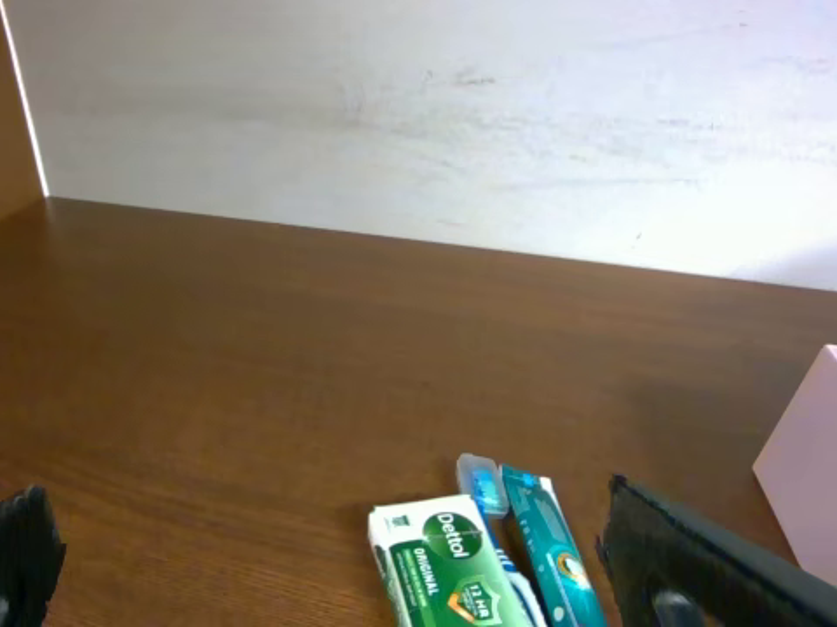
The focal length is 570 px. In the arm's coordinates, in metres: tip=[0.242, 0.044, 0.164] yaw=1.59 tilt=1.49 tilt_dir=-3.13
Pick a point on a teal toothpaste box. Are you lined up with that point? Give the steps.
Teal toothpaste box: pixel (569, 594)
Going straight down, the gripper lands: below the image
Offset right in the image ≈ 0.108 m
Offset up in the image ≈ 0.086 m
Image right, in the arm's axes = (cos(yaw), sin(yaw)) = (cos(1.59), sin(1.59)) = (-0.019, 1.000)
Image up, in the arm's axes = (-sin(yaw), cos(yaw)) = (-1.000, -0.019)
Move = offset right · image right + offset up · image up = 0.108 · (-0.019, 1.000) + 0.086 · (-1.000, -0.019) = (-0.088, 0.106) m
Goal = tip + move = (0.242, 0.044) + (-0.088, 0.106) = (0.154, 0.150) m
Distance to move = √((-0.088)² + 0.106²) = 0.138 m
Lined up (within 0.02 m)? 0.138 ≥ 0.02, so no
